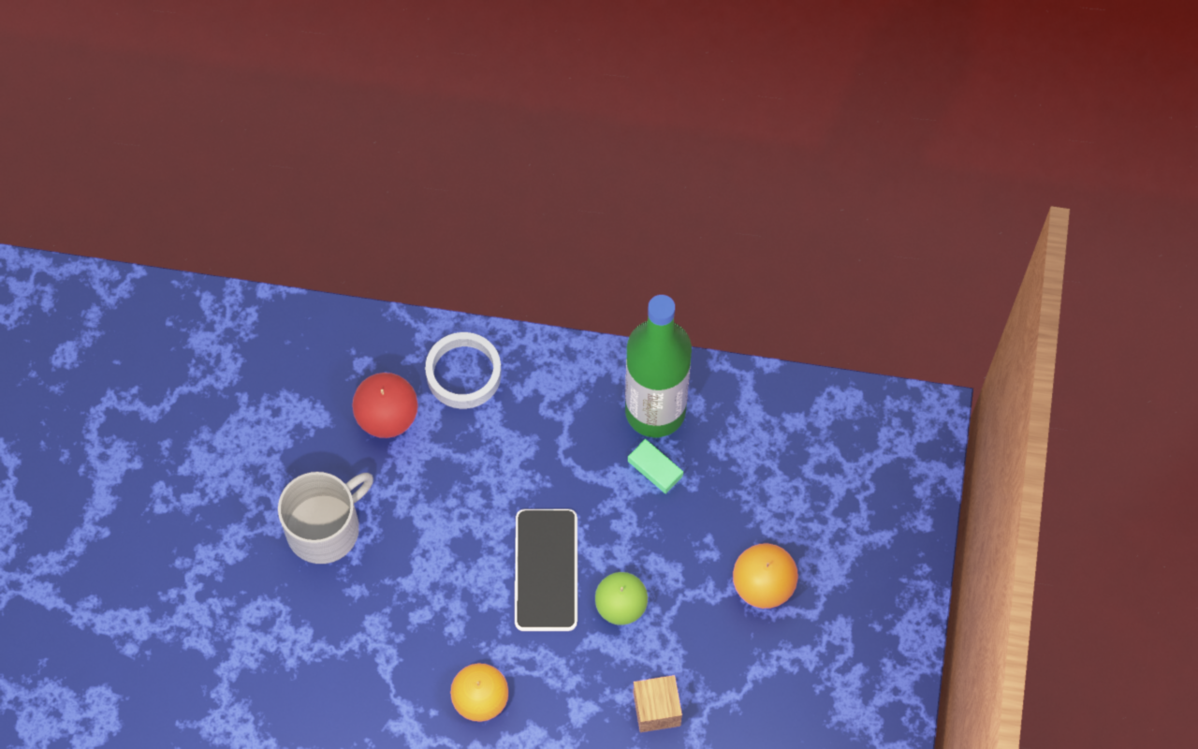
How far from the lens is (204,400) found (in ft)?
9.72

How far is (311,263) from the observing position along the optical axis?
12.775ft

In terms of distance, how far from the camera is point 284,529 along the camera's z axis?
2.82m

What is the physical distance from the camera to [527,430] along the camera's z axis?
116.10 inches

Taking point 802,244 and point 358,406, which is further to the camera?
point 802,244

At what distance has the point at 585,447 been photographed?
294.0 cm

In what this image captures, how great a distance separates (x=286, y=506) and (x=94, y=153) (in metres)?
1.31

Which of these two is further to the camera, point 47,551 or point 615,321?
point 615,321

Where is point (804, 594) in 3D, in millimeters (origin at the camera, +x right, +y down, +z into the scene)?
(247, 264, 2865)

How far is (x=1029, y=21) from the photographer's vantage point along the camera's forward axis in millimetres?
4078

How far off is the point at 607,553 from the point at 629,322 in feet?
3.33

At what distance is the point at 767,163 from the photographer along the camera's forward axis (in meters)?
3.97

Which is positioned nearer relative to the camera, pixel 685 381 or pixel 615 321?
pixel 685 381

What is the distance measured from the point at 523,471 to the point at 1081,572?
1.15 meters

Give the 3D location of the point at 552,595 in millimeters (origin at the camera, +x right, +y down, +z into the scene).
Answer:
(-55, 265, 2855)

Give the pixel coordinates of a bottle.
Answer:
(657, 372)

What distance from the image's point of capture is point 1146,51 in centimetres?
405.4

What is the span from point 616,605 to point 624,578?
0.04 meters
